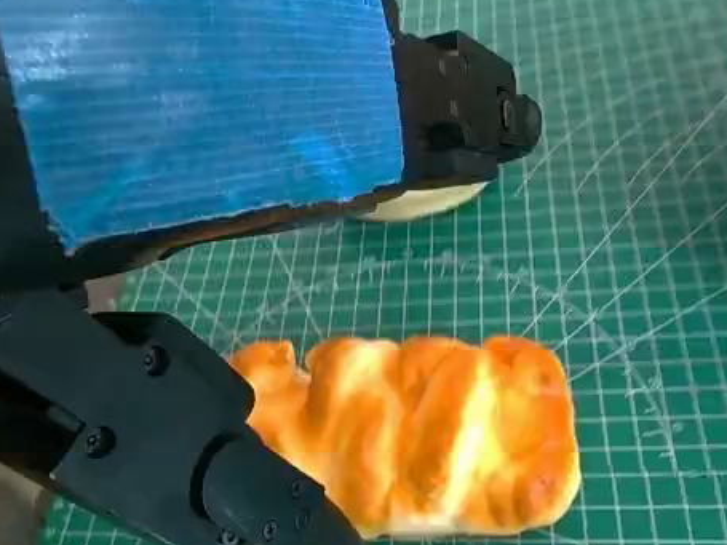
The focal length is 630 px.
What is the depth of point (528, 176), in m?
0.262
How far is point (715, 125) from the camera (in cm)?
25.8
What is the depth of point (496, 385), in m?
0.171
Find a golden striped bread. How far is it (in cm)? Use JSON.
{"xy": [424, 433], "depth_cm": 16.6}
